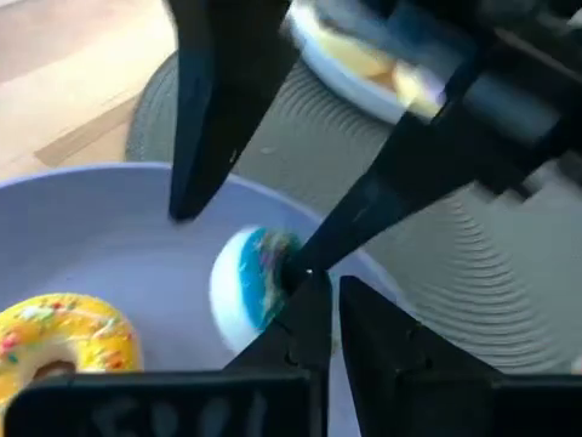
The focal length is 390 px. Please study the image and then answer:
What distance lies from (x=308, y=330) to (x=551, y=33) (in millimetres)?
84

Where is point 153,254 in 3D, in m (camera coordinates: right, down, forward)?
(-0.057, 0.015, 0.164)

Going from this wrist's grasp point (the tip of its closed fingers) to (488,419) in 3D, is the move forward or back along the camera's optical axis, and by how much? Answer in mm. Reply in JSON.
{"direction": "back", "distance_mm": 71}

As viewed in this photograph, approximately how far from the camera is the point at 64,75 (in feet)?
0.77

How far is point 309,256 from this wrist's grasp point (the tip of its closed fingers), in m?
0.02

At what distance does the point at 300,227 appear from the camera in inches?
6.63

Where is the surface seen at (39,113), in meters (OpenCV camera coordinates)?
(-0.133, -0.055, 0.211)

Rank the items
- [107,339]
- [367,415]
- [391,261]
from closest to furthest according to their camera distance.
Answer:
[367,415] → [107,339] → [391,261]

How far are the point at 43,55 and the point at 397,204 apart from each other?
0.24 metres

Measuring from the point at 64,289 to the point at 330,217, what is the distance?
4.00 inches

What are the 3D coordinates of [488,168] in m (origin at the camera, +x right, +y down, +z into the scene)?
(0.047, -0.012, 0.092)

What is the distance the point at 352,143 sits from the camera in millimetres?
255

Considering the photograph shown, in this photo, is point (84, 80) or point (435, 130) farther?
point (84, 80)

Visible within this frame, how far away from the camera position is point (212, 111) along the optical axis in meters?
0.13

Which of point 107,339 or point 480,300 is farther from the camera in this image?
point 480,300

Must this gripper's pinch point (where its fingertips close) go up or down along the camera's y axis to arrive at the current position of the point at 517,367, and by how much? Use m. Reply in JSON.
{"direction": "down", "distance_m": 0.054}

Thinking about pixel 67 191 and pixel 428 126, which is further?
pixel 67 191

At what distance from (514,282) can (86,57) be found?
0.29 meters

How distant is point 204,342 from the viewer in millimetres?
152

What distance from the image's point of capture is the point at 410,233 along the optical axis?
222 mm

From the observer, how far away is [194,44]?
11.6cm

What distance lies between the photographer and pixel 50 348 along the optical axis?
0.398 feet

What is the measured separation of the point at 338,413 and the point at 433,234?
118 millimetres

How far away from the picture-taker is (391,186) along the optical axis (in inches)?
3.96

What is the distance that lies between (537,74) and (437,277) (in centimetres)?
14.4

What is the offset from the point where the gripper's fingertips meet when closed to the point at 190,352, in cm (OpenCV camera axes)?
(-5.1, 3.1, 4.0)

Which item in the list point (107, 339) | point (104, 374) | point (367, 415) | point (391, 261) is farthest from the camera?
point (391, 261)
